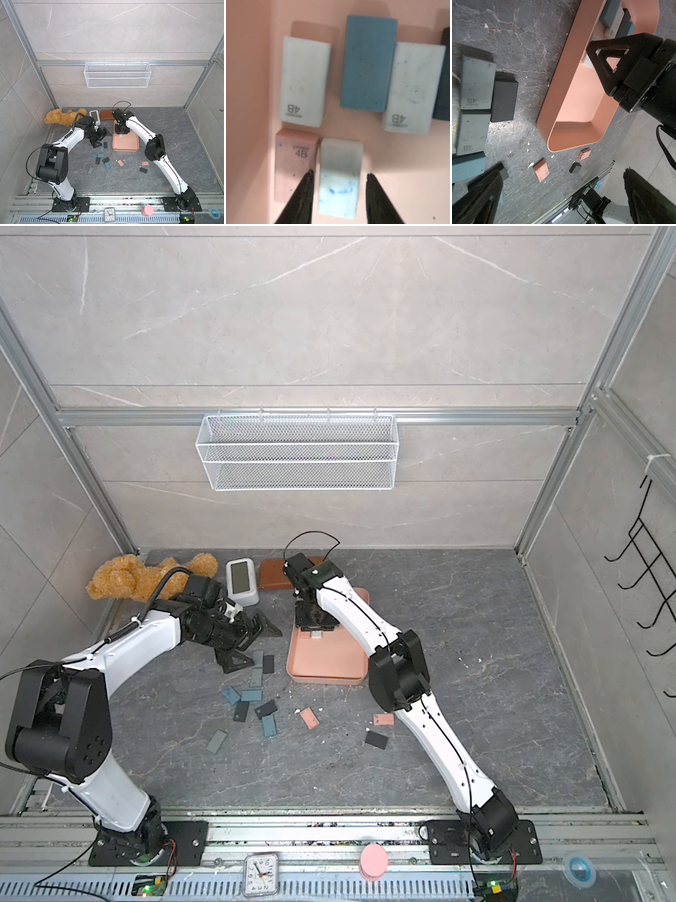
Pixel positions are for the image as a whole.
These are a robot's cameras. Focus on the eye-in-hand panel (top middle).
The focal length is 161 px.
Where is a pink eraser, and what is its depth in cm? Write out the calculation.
Position in the image: (294, 164)
Edges: (274, 164), (313, 169)
Span in pixels = √((313 − 274)² + (169 − 164)²) = 39 px
Physical span ≈ 2.4 cm
Depth = focal length × physical span / span in pixels = 161 × 2.4 / 39 = 9.9 cm
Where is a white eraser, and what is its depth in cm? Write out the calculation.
Position in the image: (339, 184)
Edges: (334, 217), (342, 139)
Span in pixels = √((342 − 334)² + (217 − 139)²) = 78 px
Physical span ≈ 4.7 cm
Depth = focal length × physical span / span in pixels = 161 × 4.7 / 78 = 9.7 cm
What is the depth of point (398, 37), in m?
0.091
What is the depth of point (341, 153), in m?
0.094
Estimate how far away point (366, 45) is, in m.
0.083
